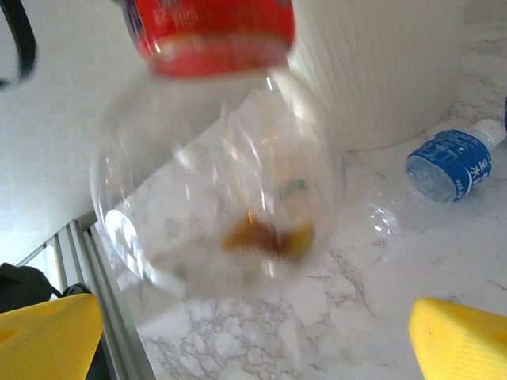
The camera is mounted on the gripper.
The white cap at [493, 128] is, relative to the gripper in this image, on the right.
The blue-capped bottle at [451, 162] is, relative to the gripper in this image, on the right.
